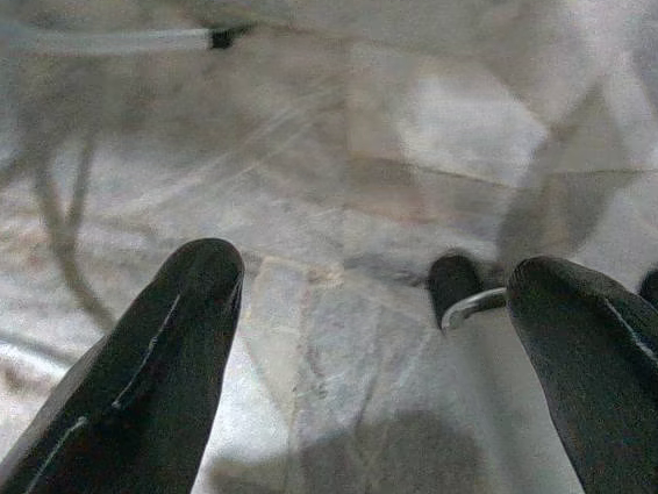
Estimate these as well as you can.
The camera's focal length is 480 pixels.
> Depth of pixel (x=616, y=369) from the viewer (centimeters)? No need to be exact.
7 cm.
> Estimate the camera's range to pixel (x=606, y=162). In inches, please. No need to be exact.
24 in.
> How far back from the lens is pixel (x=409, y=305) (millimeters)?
635 mm.
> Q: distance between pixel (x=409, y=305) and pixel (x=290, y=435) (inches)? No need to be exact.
9 in.
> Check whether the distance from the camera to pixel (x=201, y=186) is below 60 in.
Yep.
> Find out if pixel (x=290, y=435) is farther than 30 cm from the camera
Yep.
